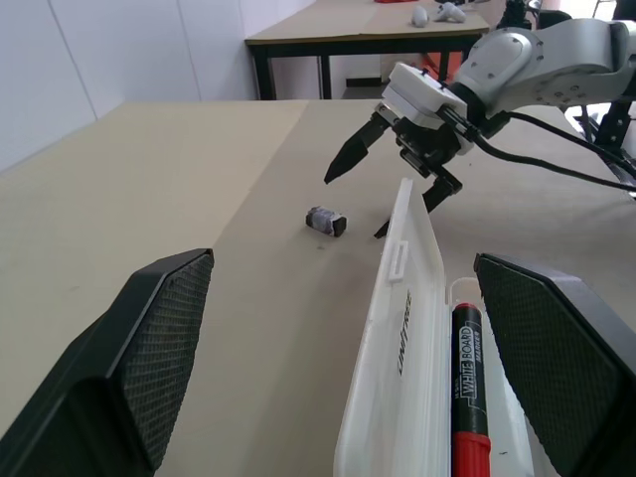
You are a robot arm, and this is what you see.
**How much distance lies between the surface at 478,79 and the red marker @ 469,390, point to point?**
238 millimeters

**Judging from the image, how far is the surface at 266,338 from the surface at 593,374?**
228 millimeters

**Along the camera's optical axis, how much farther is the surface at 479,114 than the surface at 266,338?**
50 millimeters

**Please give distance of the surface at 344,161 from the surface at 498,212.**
156 millimeters

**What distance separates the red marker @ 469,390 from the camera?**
210 millimeters

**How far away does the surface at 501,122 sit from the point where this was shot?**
339 millimeters

